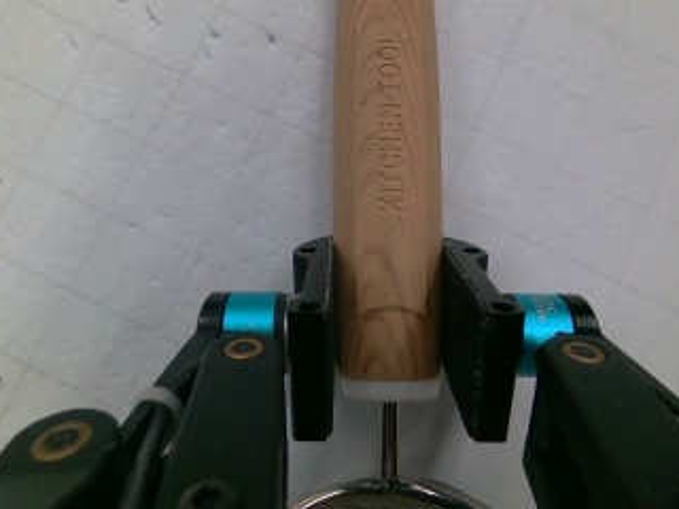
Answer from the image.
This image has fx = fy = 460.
Estimate depth: the surface at (x=378, y=459). Answer in cm. Use a full sentence. The surface at (x=378, y=459) sits 11 cm from the camera.
Distance of the surface at (x=677, y=170) from the lens? Answer in cm. Use a full sentence. From the lens, the surface at (x=677, y=170) is about 12 cm away.
Estimate how far from the lens the surface at (x=389, y=391) is. Answer in cm. Use a full sentence. From the lens, the surface at (x=389, y=391) is about 8 cm away.
Need to know how much deeper the surface at (x=272, y=102) is than the thin metal stem near (x=387, y=435). Answer in cm. Use a full sentence. The difference in camera distance, the surface at (x=272, y=102) minus the thin metal stem near (x=387, y=435), is 3 cm.
Tell me the distance between the camera and the surface at (x=181, y=191). Answer in cm. Use a full sentence. Along the camera's viewing axis, the surface at (x=181, y=191) is 11 cm out.
Which is farther away in this picture, the surface at (x=353, y=338) or the surface at (x=141, y=374)? Use a full sentence. Between the surface at (x=141, y=374) and the surface at (x=353, y=338), the one that lies farther from the camera is the surface at (x=141, y=374).
